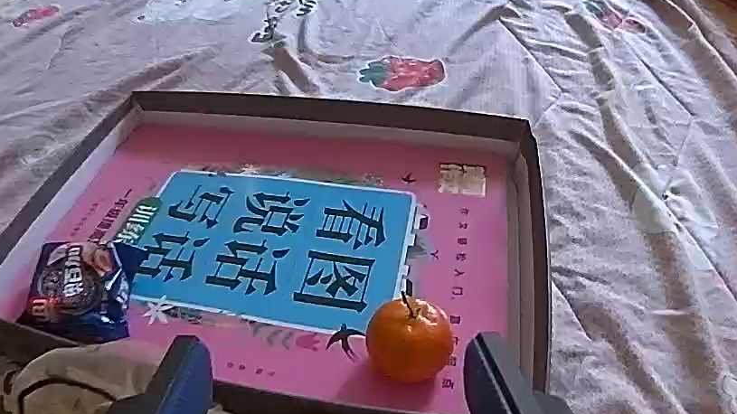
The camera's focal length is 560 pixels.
Prompt: To help someone find the blue snack packet at (78, 298), should I tell them to look right of the orange at (410, 335) in the image?
Response: no

Prompt: After rotating the photo 90 degrees clockwise, is the orange at (410, 335) higher or lower than the blue snack packet at (78, 298)?
Response: lower

